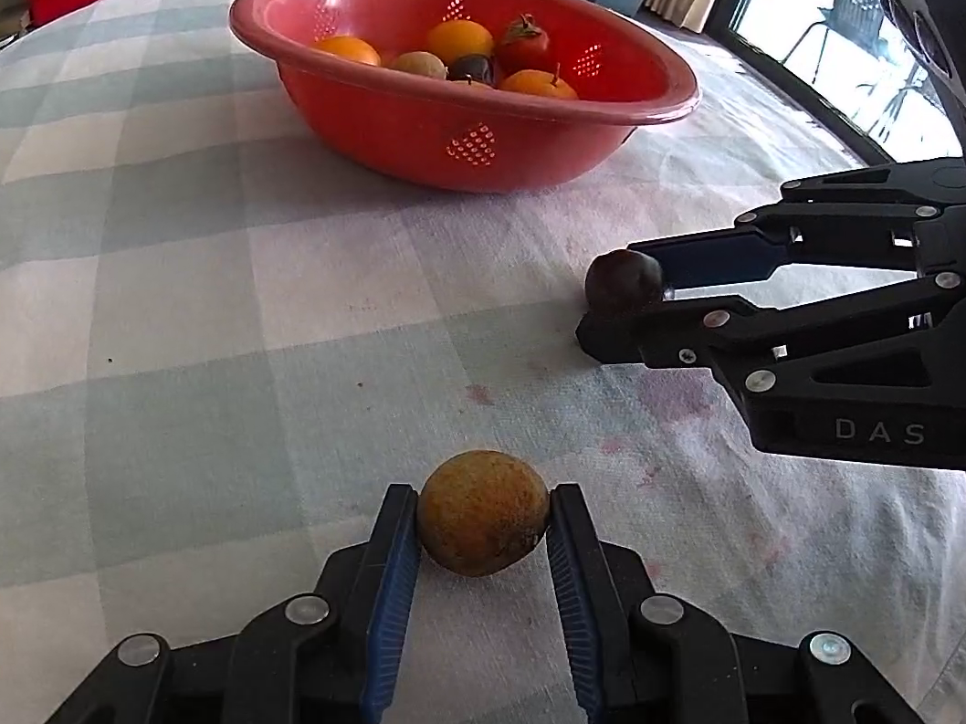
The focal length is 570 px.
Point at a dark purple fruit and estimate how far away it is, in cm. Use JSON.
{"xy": [624, 282], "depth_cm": 17.4}
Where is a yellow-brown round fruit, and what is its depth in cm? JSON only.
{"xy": [482, 526], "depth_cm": 10.6}
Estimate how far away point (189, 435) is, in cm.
13.0
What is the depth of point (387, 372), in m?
0.157
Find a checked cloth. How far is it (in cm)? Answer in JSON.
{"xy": [89, 323], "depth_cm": 14.0}
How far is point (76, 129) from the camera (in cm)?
19.5
